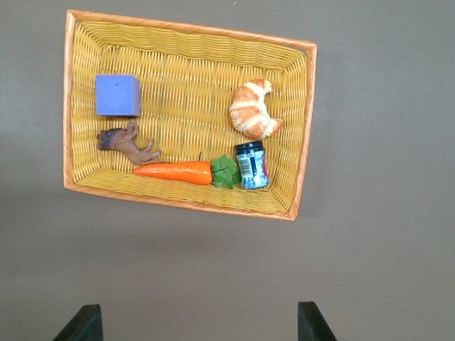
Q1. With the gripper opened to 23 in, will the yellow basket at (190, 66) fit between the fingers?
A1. Yes.

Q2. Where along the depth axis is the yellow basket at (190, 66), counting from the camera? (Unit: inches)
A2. 22.9

